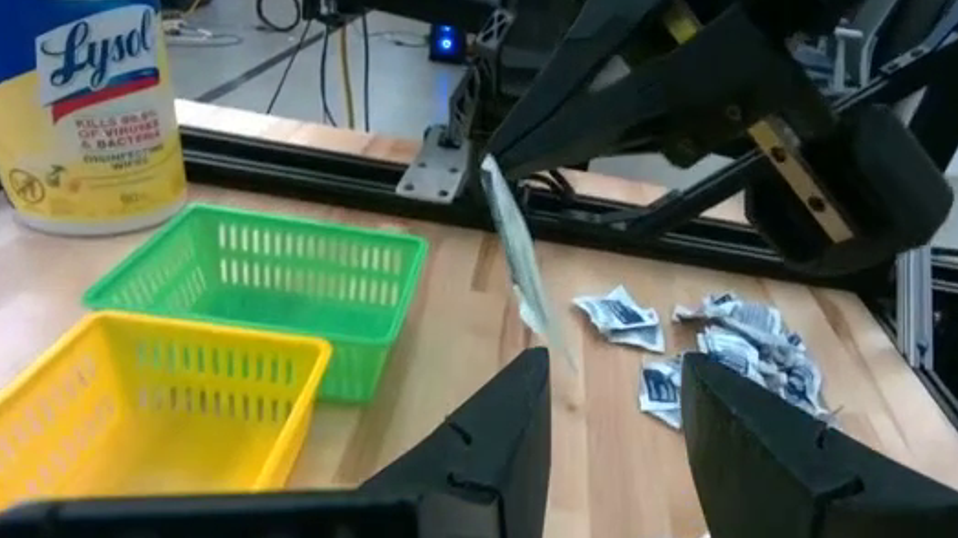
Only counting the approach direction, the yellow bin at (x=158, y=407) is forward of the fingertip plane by 0.159m.
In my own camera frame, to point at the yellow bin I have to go down.
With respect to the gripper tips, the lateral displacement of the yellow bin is 0.219m to the left.
